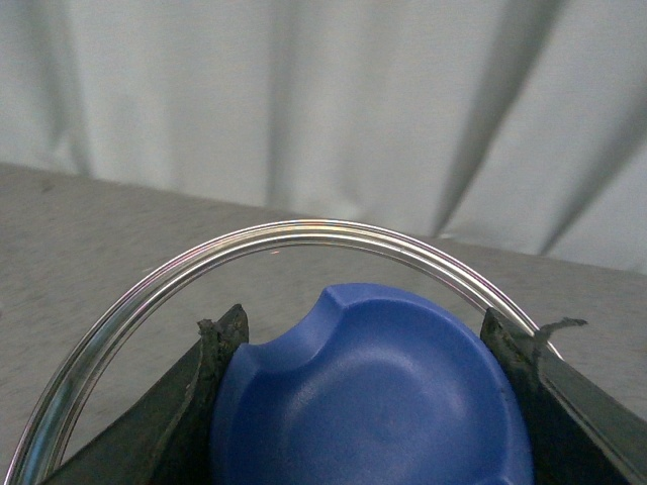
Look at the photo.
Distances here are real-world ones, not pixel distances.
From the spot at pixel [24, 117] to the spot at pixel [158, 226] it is 7.1 in.
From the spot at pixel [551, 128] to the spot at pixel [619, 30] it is 3.1 in.
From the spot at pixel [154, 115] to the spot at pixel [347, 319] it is 15.1 in.
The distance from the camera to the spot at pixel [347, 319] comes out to 3.3 in.
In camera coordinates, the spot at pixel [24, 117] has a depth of 16.3 in.
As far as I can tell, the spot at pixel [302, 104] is 15.2 in from the camera.
